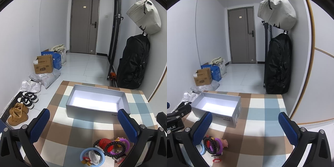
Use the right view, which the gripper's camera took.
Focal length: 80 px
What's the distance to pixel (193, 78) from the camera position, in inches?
about 41.2in
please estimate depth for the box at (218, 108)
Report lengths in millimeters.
about 304mm
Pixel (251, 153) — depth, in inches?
about 5.8in
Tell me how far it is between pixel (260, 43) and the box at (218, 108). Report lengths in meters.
about 2.355m
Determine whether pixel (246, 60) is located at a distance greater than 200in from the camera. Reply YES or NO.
NO
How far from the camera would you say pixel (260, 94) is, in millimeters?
about 389mm
